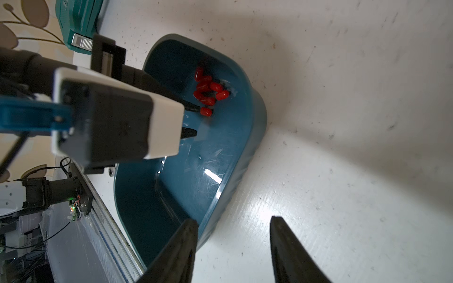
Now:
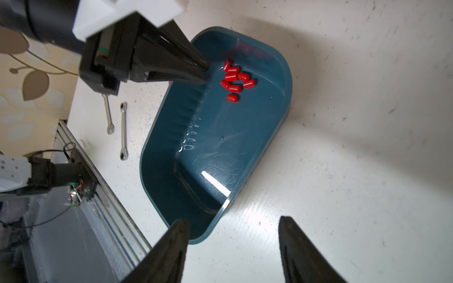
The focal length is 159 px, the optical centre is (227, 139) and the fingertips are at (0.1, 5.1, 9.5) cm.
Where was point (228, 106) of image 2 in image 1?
[202, 121]
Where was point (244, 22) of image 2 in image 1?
[214, 21]
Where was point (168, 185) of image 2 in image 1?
[148, 207]
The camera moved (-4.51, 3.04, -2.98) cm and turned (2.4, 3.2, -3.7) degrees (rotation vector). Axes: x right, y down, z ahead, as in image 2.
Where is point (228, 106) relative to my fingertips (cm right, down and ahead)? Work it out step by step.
Same point in image 1: (202, 121)
Lens distortion: small
Without the rotation = (202, 121) rotated by (-2.4, -3.2, 3.7) degrees = (194, 126)
Disparity in x = 194 - 228 = -34 px
Pixels from centre = 194 - 227 = -33 px
Depth = (focal length × move right - pixels from centre × move ahead) / disparity = (159 × (-4.51) - (-33) × (-2.98)) / (-34) = (-717.09 - 98.34) / (-34) = -815.43 / (-34) = 24.0 cm
Right of the camera ≈ 0.1 cm
Down from the camera ≈ -4.7 cm
Offset = (right, down, depth) - fingertips = (0.1, -4.7, 24.0) - (0.1, 5.1, 9.5) = (0.0, -9.8, 14.5) cm
Between the fingers? no
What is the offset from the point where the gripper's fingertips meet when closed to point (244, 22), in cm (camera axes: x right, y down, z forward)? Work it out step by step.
Same point in image 1: (214, 21)
Lens distortion: small
Without the rotation = (214, 21) rotated by (-2.4, -3.2, 3.7) degrees = (213, 30)
Disparity in x = 213 - 244 = -31 px
Pixels from centre = 213 - 227 = -14 px
Depth = (focal length × move right - pixels from centre × move ahead) / disparity = (159 × (-4.51) - (-14) × (-2.98)) / (-31) = (-717.09 - 41.72) / (-31) = -758.81 / (-31) = 24.5 cm
Right of the camera ≈ 2.5 cm
Down from the camera ≈ -16.8 cm
Offset = (right, down, depth) - fingertips = (2.5, -16.8, 24.5) - (0.1, 5.1, 9.5) = (2.4, -21.9, 15.0) cm
Between the fingers? no
